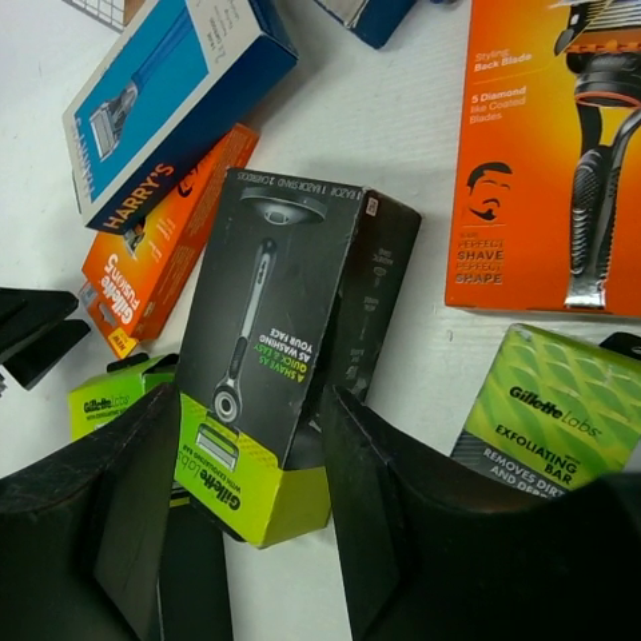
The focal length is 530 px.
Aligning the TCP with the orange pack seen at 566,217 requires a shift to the right.
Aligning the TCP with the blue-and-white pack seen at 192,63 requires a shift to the left.
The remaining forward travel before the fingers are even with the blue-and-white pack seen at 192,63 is 24.3 centimeters.
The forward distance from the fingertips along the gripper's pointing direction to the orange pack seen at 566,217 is 7.8 centimeters.
